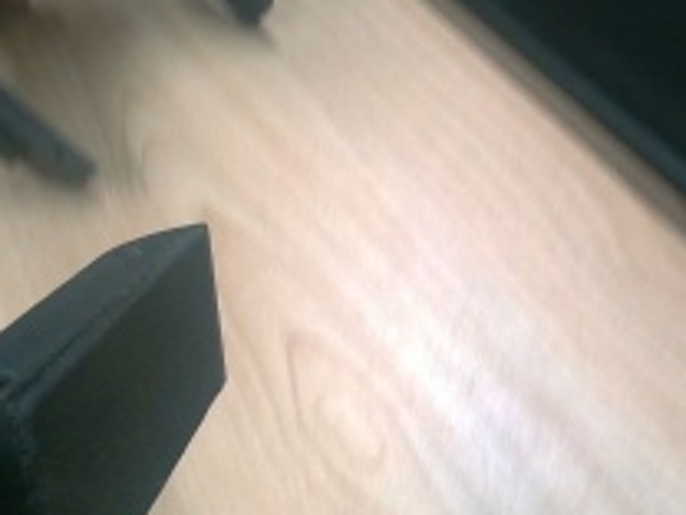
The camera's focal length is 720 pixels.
Q1. Can you see whether pixel <453, 513> or pixel <262, 285> is farther from the camera?
A1. pixel <262, 285>

Q2. Report the depth value at pixel <499, 259>. Use m. Number only.
A2. 0.215

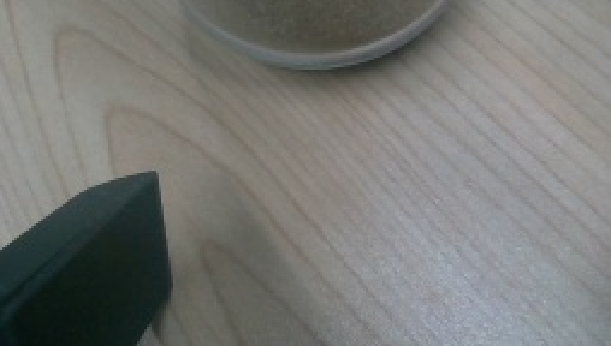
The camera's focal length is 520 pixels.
Q3. Can you see whether pixel <85, 275> or pixel <419, 191> is farther from the camera?
A3. pixel <419, 191>

Q4. Report the depth value at pixel <179, 63>. Use m. Number only.
A4. 0.149

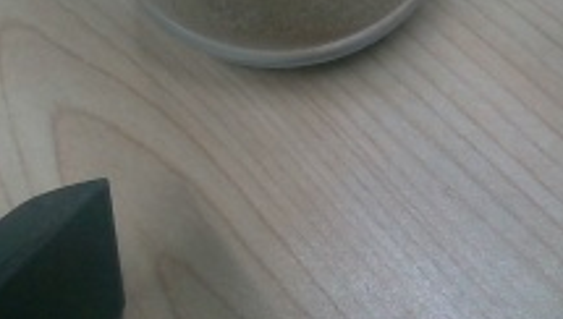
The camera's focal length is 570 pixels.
Q5. Can you see whether pixel <40, 223> or pixel <357, 69> is farther from the camera?
A5. pixel <357, 69>

Q6. Report the depth value at pixel <129, 244>. Use m. Number only.
A6. 0.127

